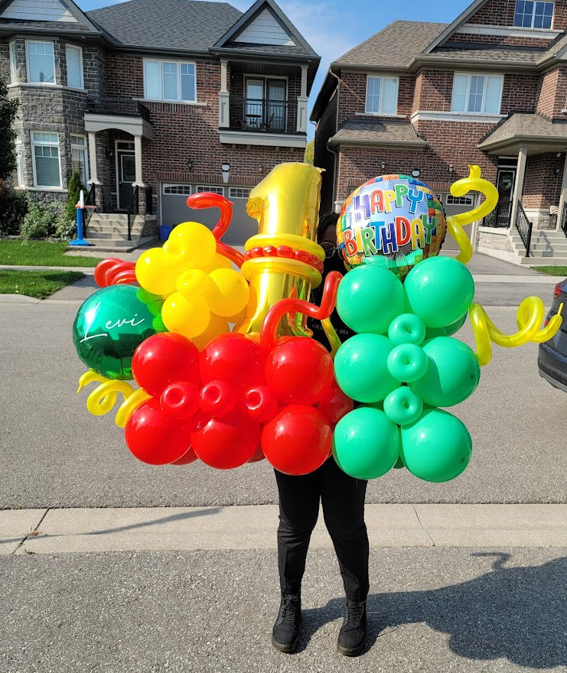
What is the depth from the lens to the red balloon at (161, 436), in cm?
176.2
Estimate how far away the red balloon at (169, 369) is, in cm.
170.8
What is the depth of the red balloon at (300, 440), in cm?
166.0
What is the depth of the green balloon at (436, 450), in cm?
164.1
